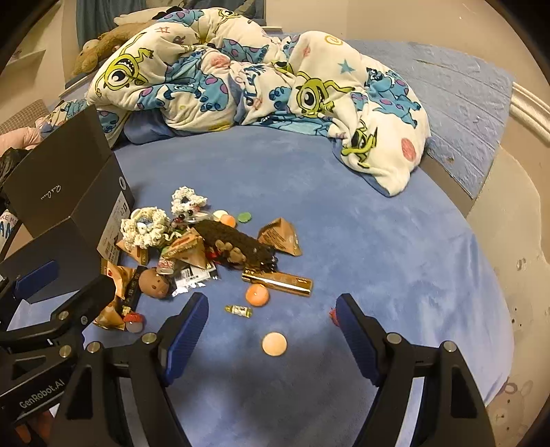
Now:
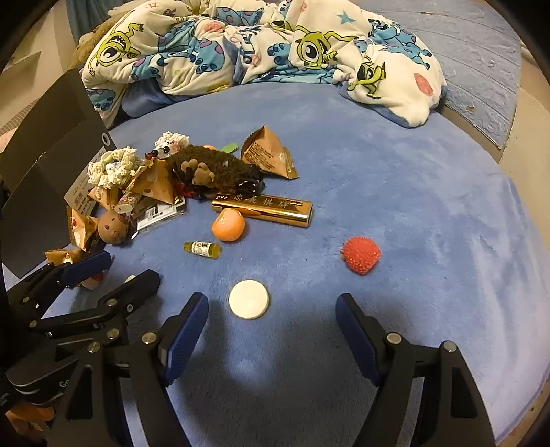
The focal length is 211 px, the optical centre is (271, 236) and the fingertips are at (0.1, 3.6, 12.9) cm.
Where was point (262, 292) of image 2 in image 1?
[283, 340]
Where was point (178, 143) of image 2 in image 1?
[198, 204]
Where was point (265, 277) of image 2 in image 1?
[283, 330]
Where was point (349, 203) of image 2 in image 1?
[337, 278]
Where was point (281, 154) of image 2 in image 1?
[290, 236]
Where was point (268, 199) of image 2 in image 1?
[284, 277]
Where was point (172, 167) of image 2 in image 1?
[208, 243]
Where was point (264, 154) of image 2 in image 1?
[279, 238]
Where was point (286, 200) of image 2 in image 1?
[295, 278]
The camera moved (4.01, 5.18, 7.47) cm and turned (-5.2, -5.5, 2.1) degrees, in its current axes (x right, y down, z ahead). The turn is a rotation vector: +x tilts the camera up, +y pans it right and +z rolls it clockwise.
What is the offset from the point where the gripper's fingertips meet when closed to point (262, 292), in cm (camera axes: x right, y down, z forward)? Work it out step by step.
Match in image 1: (283, 340)
Lens distortion: small
Corrected for the turn = (283, 340) rotated by (5.2, 5.5, -2.1) degrees = (306, 317)
Shift in x = 306 - 262 = 44 px
Pixels from centre = 306 - 271 = 35 px
Depth = (focal length * move right - pixels from centre * move ahead) / shift = (211 * 4.01 - 35 * 7.47) / 44 = (846.11 - 261.45) / 44 = 584.66 / 44 = 13.3 cm
Right of the camera = (x - centre x) * depth / focal length = (262 - 271) * 13.3 / 211 = -0.6 cm
Down from the camera = (y - centre y) * depth / focal length = (292 - 236) * 13.3 / 211 = 3.5 cm
Offset = (right, down, depth) - fingertips = (-0.6, 3.5, 13.3) - (0.1, 3.6, 12.9) = (-0.7, -0.1, 0.4) cm
Would the fingertips close on that exact spot? yes
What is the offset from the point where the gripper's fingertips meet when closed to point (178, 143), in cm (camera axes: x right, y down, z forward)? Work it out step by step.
Match in image 1: (198, 204)
Lens distortion: too large to triangulate
Estimated depth ~ 25.0 cm
Right of the camera ~ -12.8 cm
Down from the camera ~ -12.9 cm
Offset = (right, down, depth) - fingertips = (-12.8, -12.9, 25.0) - (0.1, 3.6, 12.9) = (-12.9, -16.5, 12.1) cm
Would the fingertips close on that exact spot? no
